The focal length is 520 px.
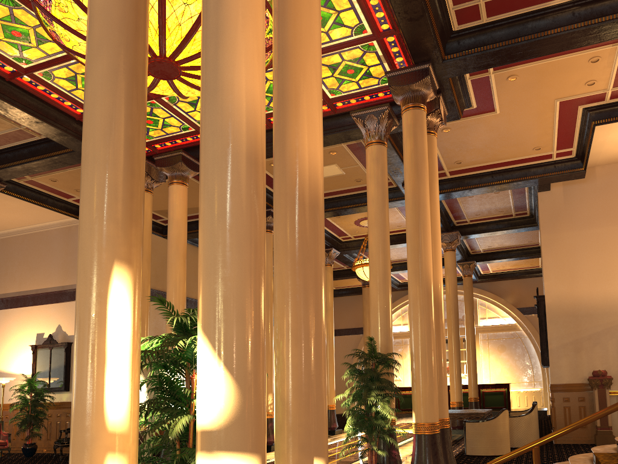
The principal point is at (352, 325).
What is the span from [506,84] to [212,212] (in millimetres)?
7440

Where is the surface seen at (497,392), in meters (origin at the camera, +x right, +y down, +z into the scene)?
(5.73, 2.58, 20.30)

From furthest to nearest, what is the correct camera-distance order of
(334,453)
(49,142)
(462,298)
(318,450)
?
1. (462,298)
2. (334,453)
3. (49,142)
4. (318,450)

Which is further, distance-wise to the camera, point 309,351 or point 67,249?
point 67,249

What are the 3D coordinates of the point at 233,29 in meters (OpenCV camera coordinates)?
(-0.64, -1.56, 2.77)

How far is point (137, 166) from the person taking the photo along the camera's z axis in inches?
122

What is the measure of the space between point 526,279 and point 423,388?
58.4 feet

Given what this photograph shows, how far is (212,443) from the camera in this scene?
2.52 m

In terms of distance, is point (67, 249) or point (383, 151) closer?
point (383, 151)

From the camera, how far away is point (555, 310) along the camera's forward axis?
12.2m

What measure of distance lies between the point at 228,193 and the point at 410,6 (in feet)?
16.2

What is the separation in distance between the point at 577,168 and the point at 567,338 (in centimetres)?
376

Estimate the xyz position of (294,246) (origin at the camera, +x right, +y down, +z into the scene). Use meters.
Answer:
(-0.37, -0.51, 3.42)

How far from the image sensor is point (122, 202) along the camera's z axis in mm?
2990

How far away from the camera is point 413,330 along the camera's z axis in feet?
23.5

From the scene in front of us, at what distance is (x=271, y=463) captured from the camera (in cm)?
1029

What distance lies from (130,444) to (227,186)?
1498mm

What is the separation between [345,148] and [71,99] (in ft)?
16.0

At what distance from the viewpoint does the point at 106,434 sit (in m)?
2.81

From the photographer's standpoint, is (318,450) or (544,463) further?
(544,463)

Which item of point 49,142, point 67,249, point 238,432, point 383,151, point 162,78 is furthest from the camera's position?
point 67,249

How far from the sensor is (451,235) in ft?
50.7

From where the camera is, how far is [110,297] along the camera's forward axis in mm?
2900
